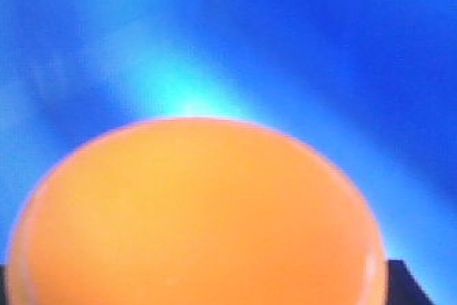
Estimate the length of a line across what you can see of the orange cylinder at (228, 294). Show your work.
Physical size: about 4.5 cm
Edge pixels: (7, 294), (386, 294)
Size in the image = 386 - 7 = 379 px
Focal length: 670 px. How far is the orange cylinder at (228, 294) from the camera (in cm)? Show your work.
Depth = focal length * physical size / size in the image = 670 * 4.5 / 379 = 8.0 cm
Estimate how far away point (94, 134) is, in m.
0.388
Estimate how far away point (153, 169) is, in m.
0.092
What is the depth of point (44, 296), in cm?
7.8
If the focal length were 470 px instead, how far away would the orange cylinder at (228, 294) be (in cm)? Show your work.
Depth = focal length * physical size / size in the image = 470 * 4.5 / 379 = 5.6 cm
